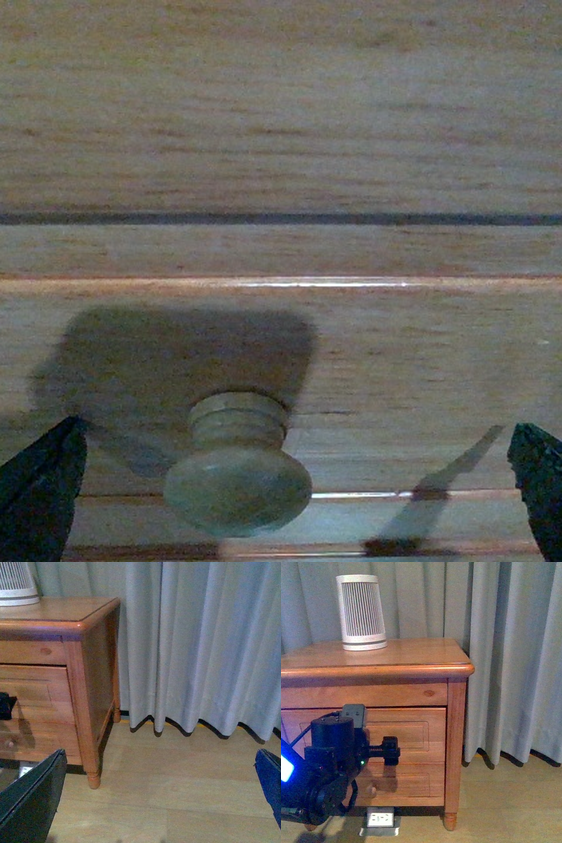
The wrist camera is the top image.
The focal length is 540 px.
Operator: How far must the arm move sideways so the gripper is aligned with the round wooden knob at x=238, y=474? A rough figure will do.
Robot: left 1 centimeter
